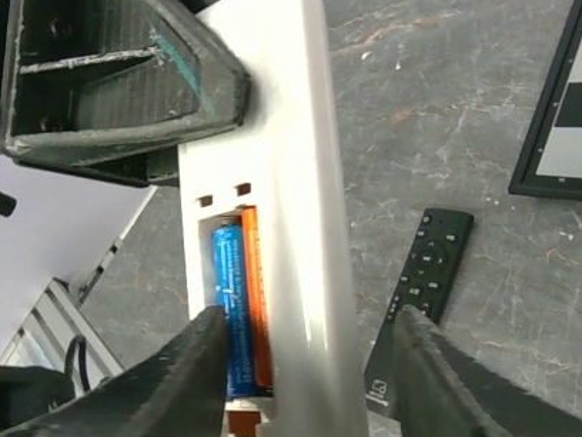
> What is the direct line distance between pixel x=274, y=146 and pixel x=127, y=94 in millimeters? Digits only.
50
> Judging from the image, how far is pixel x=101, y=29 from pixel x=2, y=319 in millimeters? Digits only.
663
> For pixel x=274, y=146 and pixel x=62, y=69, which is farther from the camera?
pixel x=62, y=69
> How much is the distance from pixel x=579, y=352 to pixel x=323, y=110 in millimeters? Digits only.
278
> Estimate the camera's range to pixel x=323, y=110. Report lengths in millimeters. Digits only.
148
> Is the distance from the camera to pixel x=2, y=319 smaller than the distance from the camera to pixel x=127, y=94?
No
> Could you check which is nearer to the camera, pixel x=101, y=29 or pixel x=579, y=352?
pixel x=101, y=29
